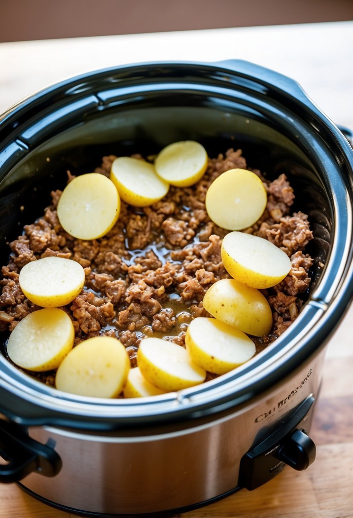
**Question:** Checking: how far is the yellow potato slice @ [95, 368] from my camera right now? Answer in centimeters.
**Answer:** 62.9 cm.

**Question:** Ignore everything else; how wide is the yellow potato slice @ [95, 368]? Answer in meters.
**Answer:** 0.058 m.

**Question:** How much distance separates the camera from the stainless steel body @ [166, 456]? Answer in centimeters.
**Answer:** 61.3 cm.

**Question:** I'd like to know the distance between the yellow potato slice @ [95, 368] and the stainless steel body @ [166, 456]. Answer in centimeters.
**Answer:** 8.3 cm.

